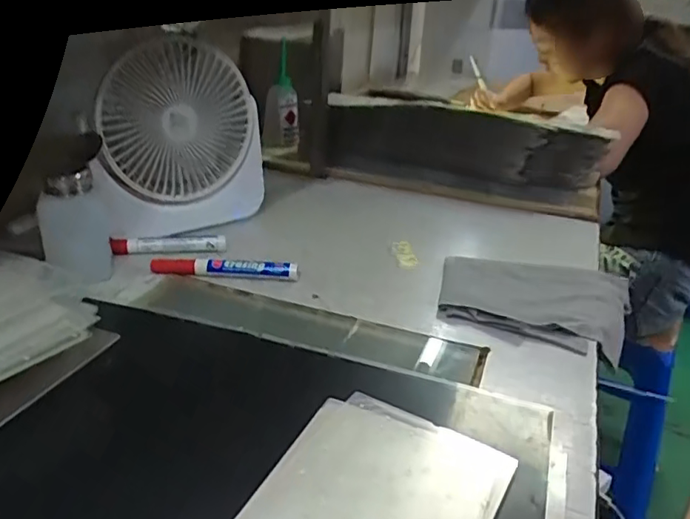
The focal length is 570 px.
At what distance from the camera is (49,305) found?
0.395 m

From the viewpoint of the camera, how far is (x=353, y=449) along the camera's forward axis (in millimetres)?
335

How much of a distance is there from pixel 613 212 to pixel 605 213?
1.5 centimetres

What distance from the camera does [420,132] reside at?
87.4 centimetres

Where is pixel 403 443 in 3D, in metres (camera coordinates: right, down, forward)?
(0.035, 0.111, 0.340)

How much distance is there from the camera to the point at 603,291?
1.858ft

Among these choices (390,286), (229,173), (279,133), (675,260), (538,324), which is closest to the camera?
(538,324)

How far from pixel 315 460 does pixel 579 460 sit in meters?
0.163

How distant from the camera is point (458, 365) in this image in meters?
0.438

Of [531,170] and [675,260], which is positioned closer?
[531,170]

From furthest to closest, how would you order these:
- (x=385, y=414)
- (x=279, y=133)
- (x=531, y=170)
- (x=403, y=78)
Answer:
(x=403, y=78) > (x=279, y=133) > (x=531, y=170) > (x=385, y=414)

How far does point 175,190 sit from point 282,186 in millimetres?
234

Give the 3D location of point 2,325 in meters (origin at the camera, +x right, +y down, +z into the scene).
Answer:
(-0.224, 0.043, 0.370)

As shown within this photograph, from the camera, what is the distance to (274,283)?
0.541 meters

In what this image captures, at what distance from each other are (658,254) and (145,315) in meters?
1.091

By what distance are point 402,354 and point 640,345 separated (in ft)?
3.326

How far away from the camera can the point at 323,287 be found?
54.7 centimetres

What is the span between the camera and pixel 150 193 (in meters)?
0.605

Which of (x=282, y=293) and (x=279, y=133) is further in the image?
(x=279, y=133)

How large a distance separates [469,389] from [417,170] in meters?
0.523

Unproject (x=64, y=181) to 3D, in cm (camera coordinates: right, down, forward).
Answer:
(-24.9, -6.9, 50.3)

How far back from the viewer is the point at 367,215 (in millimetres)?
752

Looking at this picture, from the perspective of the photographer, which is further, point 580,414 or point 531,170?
point 531,170
